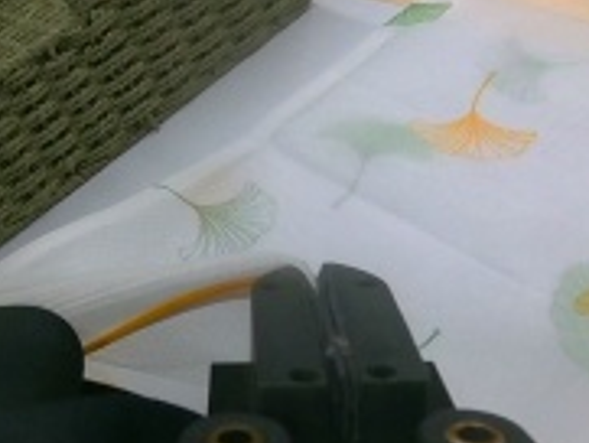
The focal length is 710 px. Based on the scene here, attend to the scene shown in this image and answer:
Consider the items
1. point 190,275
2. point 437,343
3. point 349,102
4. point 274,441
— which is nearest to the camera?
point 274,441

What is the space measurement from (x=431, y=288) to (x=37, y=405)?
0.649 feet

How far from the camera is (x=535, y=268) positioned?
27.1cm

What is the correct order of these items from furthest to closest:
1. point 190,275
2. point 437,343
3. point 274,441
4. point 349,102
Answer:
point 349,102
point 190,275
point 437,343
point 274,441

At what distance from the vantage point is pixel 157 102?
37.5cm

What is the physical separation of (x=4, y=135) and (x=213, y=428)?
0.284 meters

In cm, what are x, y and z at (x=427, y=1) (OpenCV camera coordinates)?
(7.4, -12.2, 41.3)

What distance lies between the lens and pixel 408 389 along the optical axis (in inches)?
3.17

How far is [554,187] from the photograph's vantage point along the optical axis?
0.979 ft

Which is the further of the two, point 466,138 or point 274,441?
point 466,138

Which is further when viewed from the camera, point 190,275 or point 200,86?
point 200,86

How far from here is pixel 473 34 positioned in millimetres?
383

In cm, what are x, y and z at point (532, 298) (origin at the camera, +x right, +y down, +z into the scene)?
(8.6, 2.8, 26.2)

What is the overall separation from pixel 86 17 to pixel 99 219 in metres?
0.093

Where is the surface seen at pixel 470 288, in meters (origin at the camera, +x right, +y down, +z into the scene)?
(0.066, 0.026, 0.270)

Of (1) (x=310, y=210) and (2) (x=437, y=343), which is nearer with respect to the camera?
(2) (x=437, y=343)

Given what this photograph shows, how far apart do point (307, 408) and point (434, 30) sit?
0.344 meters

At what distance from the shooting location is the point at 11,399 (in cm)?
10.6

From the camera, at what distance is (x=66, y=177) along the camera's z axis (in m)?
0.349

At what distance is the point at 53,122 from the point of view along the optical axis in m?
0.336

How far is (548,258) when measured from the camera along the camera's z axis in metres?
0.273

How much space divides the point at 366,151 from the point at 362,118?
2.4 cm

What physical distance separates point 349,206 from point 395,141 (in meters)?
0.045
